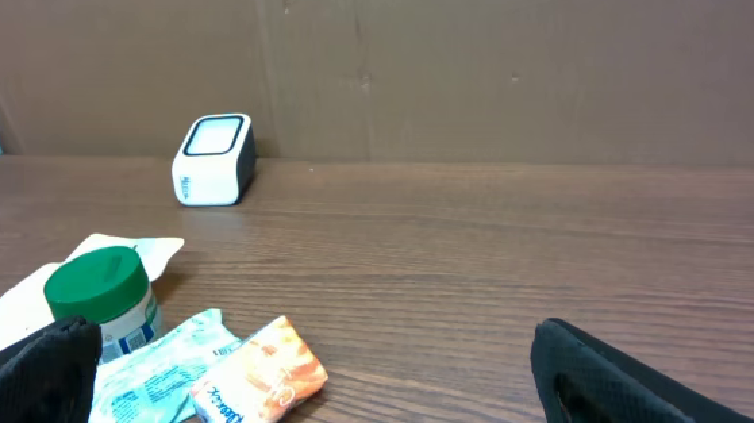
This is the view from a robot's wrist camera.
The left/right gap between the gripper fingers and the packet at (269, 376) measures 35 mm to the left.
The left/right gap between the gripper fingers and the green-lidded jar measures 156 mm to the left.
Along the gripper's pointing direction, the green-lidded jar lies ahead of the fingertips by 168 mm.
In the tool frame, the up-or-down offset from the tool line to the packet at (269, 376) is 156 mm down.
